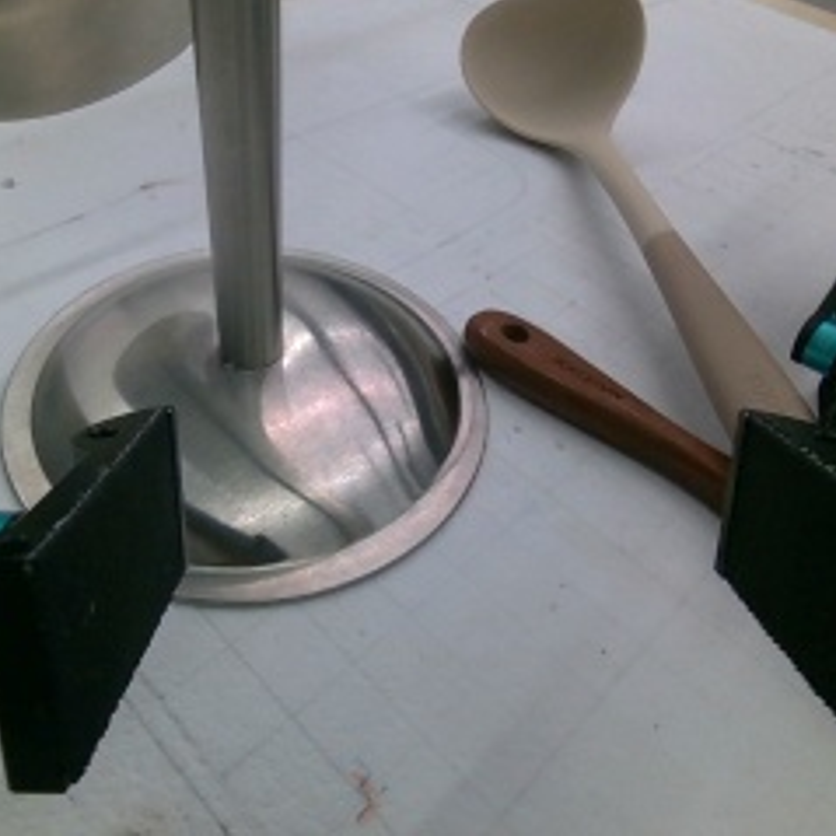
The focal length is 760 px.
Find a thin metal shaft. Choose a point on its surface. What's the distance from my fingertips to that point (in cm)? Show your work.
Where the fingertips would meet: at (443, 466), depth ≈ 11.4 cm
Thin metal shaft: at (239, 173), depth ≈ 17.9 cm
Ahead = object depth - fingertip depth = 17.9 - 11.4 = 6.5 cm
Right of the fingertips ≈ -4.2 cm
Down from the fingertips ≈ -6.5 cm
Straight-line distance = √(ahead² + right² + down²) = √(6.5² + (-4.2)² + (-6.5)²) = 10.1 cm
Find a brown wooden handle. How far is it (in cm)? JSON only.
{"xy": [519, 355], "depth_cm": 24.7}
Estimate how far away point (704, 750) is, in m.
0.181
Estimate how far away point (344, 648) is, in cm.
18.9
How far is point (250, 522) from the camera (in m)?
0.208
